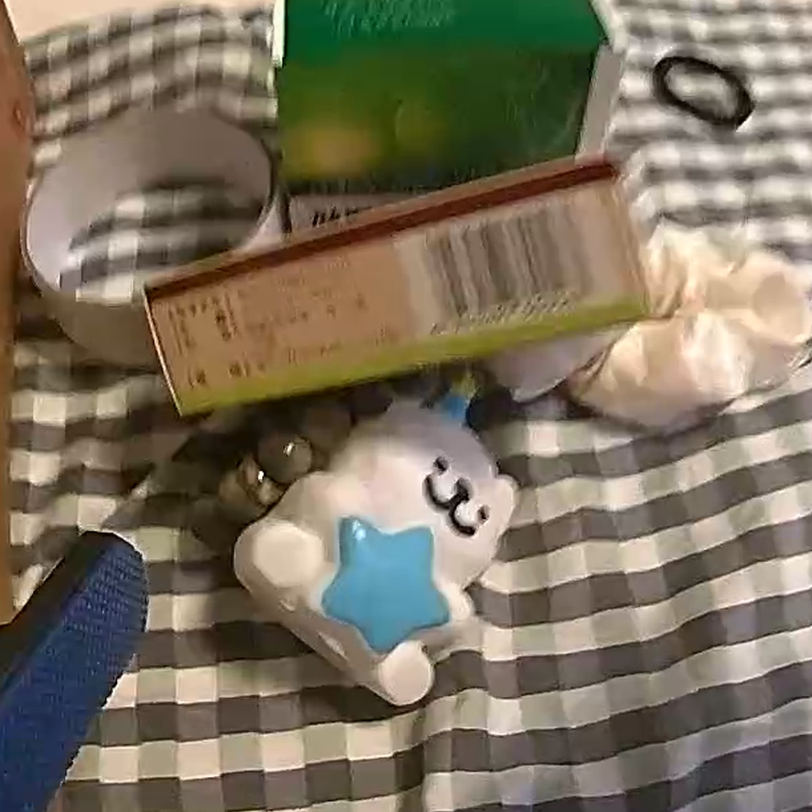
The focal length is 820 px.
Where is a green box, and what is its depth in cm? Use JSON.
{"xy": [438, 71], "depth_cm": 19.3}
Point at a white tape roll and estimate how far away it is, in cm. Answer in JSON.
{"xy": [148, 230], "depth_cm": 24.5}
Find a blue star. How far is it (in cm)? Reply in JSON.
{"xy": [380, 557], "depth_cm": 15.2}
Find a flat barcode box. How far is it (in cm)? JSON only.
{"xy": [397, 284], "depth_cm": 14.4}
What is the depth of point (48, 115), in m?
0.28
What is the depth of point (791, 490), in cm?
19.9
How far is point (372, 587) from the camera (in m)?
0.15
